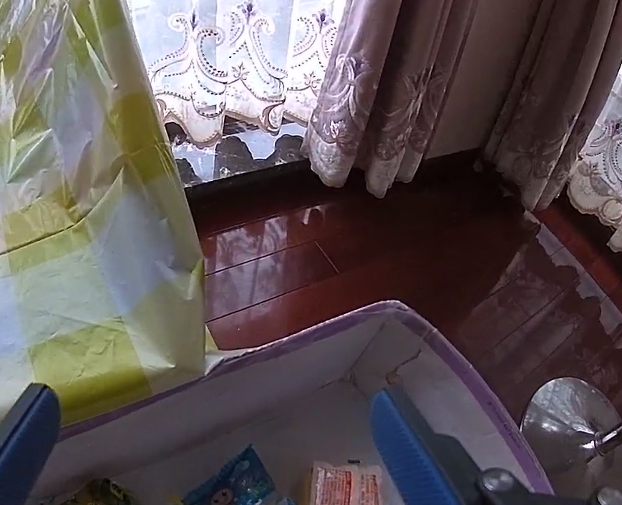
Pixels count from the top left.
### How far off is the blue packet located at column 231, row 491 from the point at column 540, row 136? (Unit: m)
1.378 meters

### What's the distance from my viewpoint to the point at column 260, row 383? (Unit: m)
0.285 meters

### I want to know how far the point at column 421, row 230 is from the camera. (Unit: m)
1.387 meters

